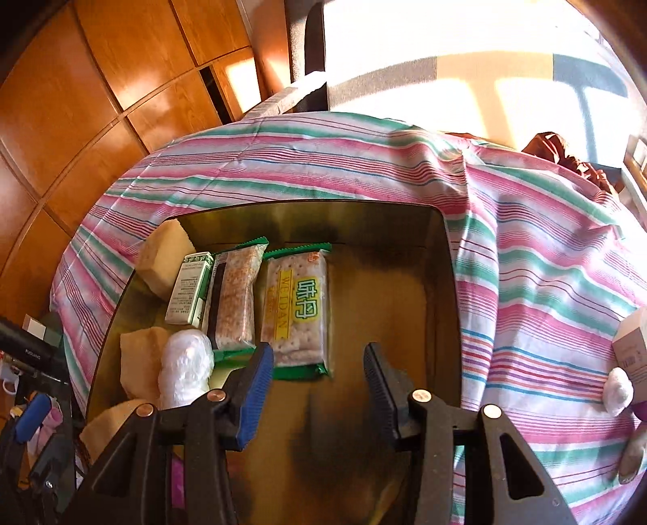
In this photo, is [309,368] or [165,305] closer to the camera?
[309,368]

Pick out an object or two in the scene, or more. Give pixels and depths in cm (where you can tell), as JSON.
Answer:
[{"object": "striped bedspread", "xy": [546, 283]}, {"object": "gold metal tin", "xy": [445, 291], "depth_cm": 14.7}, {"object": "small green-and-white box", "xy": [190, 289], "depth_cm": 19.7}, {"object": "crumpled white plastic wad", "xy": [186, 368], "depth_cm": 14.7}]

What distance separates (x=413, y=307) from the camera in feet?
0.597

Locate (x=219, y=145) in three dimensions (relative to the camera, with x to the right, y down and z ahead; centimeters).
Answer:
(-18.6, -25.8, 39.3)

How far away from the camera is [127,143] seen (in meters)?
0.550

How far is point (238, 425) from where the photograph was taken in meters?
0.068

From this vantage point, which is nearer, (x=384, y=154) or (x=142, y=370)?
(x=142, y=370)

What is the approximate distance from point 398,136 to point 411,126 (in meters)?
0.037

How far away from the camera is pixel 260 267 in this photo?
21.4cm

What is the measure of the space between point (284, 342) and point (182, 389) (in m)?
0.083

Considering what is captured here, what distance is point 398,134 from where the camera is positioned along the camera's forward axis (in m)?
0.298

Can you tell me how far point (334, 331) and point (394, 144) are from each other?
269 mm

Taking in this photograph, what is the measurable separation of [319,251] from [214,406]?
0.152 metres

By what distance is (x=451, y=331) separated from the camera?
0.127 metres

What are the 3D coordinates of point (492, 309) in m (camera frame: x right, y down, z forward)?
(0.136, 0.021, 0.158)

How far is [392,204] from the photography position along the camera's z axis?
170 mm

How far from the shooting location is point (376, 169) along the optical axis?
27.1 centimetres

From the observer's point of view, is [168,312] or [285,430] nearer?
[285,430]
